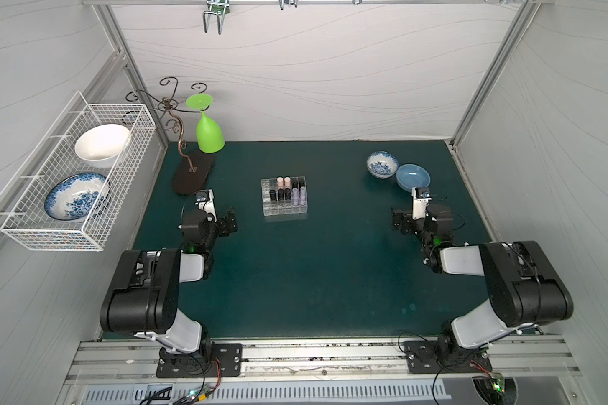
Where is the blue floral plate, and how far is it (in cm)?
(72, 197), 65.4 cm
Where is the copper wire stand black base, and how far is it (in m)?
(188, 178), 1.104 m
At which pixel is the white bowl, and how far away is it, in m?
(102, 150), 0.719 m
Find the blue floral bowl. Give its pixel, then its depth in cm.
(381, 164), 114.4 cm
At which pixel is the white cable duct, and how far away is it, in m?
(432, 390), 0.663 m
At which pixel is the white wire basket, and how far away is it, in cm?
(71, 188), 65.4 cm
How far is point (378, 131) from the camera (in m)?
1.24
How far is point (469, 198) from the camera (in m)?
1.08
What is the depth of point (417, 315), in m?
0.83
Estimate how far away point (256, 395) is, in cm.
70.6
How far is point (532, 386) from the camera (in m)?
0.72
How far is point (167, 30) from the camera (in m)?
0.92
